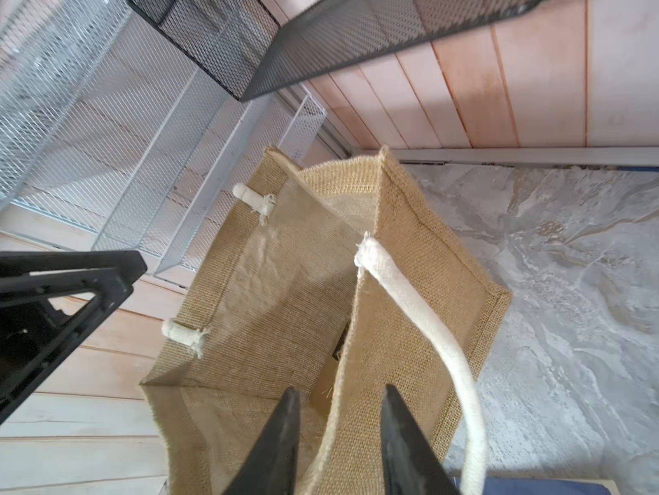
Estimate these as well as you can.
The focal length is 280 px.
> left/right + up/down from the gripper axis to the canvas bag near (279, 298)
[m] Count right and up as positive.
(-0.069, -0.092)
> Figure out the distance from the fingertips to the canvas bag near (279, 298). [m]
0.212
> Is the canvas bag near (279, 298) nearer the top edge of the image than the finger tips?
yes
